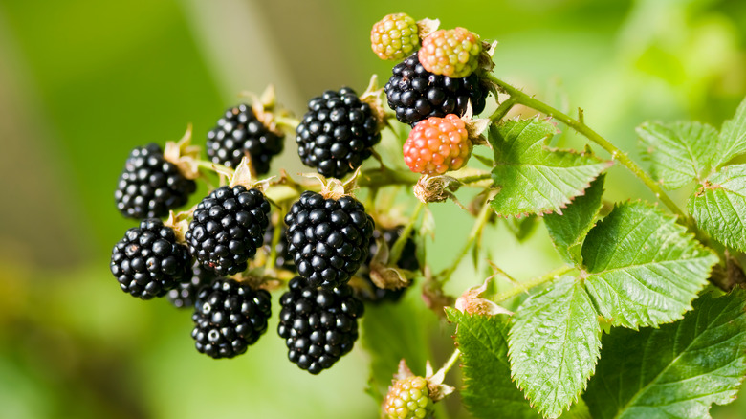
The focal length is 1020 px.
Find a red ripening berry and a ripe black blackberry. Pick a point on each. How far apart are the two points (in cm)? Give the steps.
Red ripening berry: at (437, 145), depth ≈ 23.1 cm
Ripe black blackberry: at (430, 93), depth ≈ 23.6 cm
Offset in the image plane ≈ 1.3 cm
Depth offset = 23.6 - 23.1 = 0.5 cm
Total distance = sqrt(offset in the image plane^2 + depth offset^2) = sqrt(1.3^2 + 0.5^2) = 1.4 cm
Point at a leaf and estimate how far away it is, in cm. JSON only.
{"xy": [644, 266], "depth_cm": 23.3}
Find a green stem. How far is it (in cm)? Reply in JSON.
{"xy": [596, 140], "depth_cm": 23.8}
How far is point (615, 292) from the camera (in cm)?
23.7
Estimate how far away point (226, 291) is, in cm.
26.3
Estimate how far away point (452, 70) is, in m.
0.229
